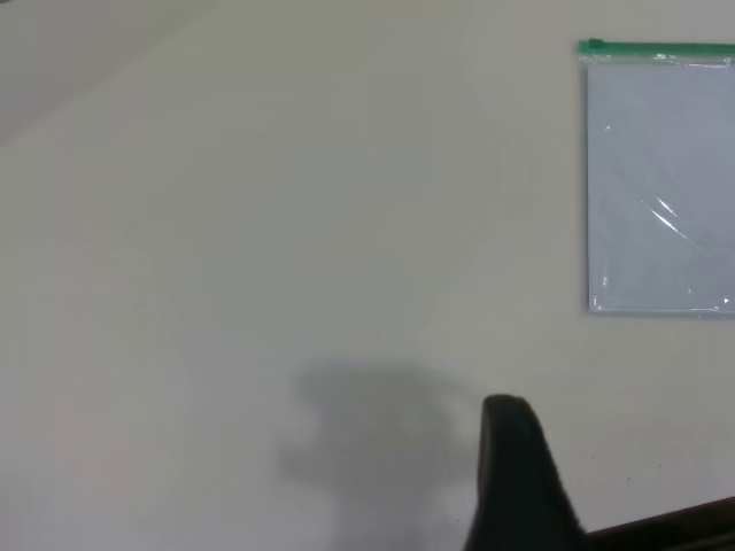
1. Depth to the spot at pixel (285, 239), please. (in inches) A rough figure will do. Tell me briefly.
The spot at pixel (285, 239) appears at a camera distance of 24 inches.
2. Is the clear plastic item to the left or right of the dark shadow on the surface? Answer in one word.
Right
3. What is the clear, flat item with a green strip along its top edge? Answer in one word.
Bag
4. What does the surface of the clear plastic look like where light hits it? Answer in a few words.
Shiny with white glare streaks
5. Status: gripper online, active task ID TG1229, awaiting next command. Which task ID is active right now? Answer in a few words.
Task ID TG1229
